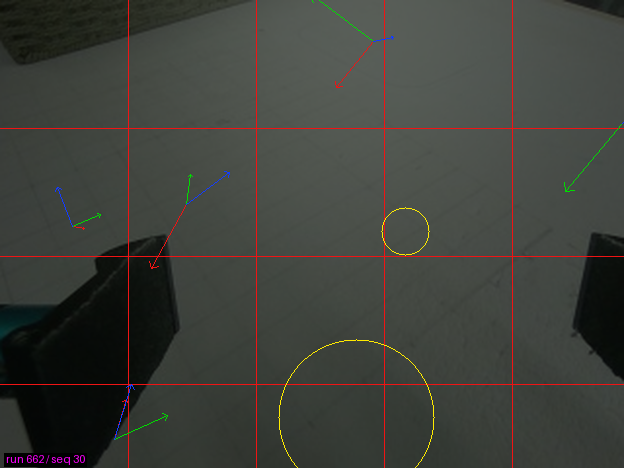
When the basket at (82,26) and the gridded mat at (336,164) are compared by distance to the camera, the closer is the gridded mat.
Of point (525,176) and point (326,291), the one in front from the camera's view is point (326,291).
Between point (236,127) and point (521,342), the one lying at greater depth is point (236,127).
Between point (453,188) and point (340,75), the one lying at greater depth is point (340,75).
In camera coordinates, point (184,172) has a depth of 9.5 inches.
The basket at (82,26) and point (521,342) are 15.3 inches apart.
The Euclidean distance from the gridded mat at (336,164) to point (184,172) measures 3.4 inches.
